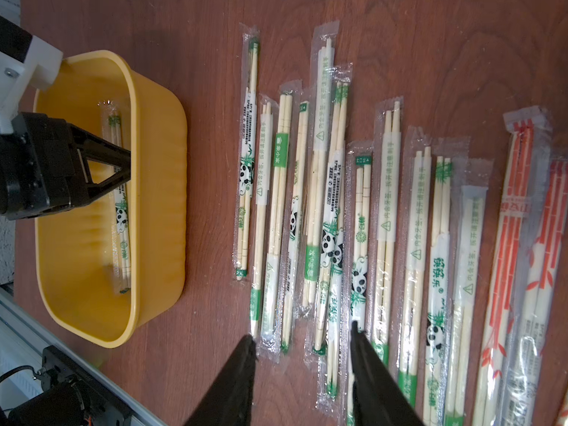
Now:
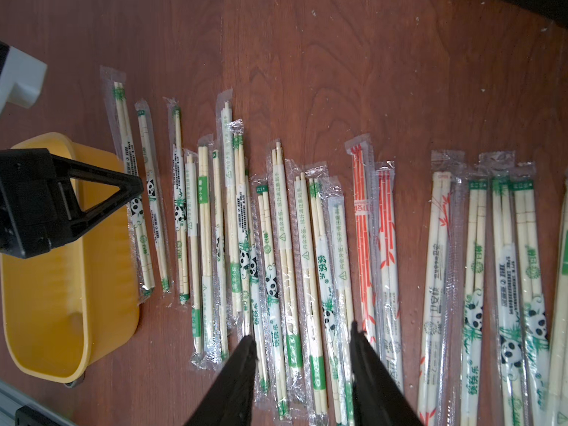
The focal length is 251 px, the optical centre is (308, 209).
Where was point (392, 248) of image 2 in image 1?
[553, 267]
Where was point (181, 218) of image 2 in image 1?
[248, 181]
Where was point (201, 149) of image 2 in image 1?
[284, 98]
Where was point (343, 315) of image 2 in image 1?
[456, 335]
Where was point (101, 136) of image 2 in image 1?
[153, 66]
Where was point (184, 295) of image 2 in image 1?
[241, 270]
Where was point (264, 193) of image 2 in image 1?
[366, 166]
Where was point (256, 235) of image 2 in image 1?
[347, 217]
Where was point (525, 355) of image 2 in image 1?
out of view
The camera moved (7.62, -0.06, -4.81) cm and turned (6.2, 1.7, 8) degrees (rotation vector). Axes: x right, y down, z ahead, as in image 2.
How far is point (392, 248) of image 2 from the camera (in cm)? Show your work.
Match in image 1: (553, 267)
Lens distortion: small
With the camera's turn undone = (553, 267) rotated by (-6.2, -1.7, -8) degrees = (552, 260)
Shift in x = 552 - 392 = 160 px
Pixels from centre = 552 - 308 = 244 px
Depth = (focal length × move right - pixels from centre × move ahead) / shift = (251 × 7.62 - 244 × (-4.81)) / 160 = (1912.62 - (-1173.64)) / 160 = 3086.26 / 160 = 19.3 cm
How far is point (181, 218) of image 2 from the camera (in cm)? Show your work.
Match in image 1: (248, 181)
Lens distortion: small
With the camera's turn undone = (248, 181) rotated by (-6.2, -1.7, -8) degrees = (239, 217)
Shift in x = 239 - 181 = 58 px
Pixels from centre = 239 - 308 = -69 px
Depth = (focal length × move right - pixels from centre × move ahead) / shift = (251 × 7.62 - (-69) × (-4.81)) / 58 = (1912.62 - 331.89) / 58 = 1580.73 / 58 = 27.3 cm
